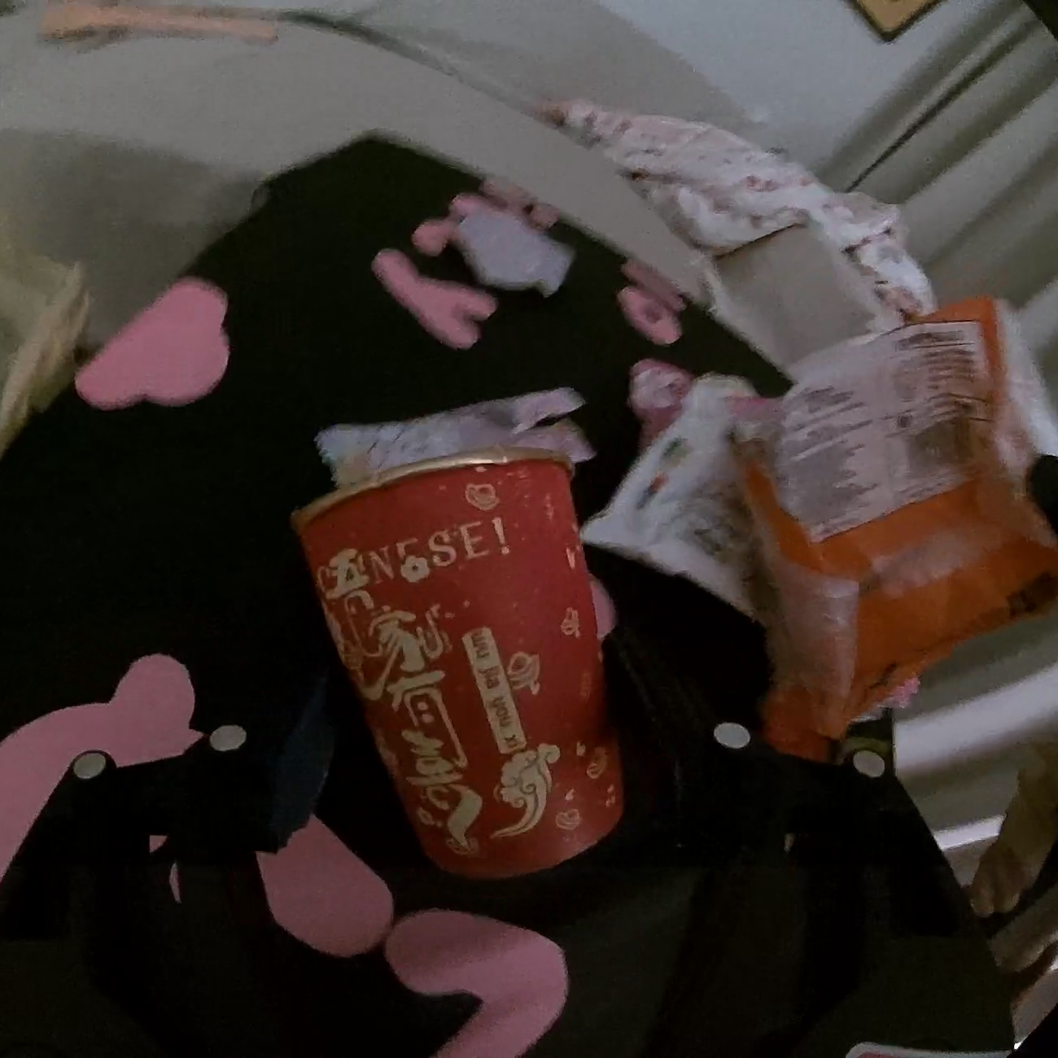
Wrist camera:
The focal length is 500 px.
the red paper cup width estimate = 50 mm
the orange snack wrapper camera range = 96 mm
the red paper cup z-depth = 88 mm
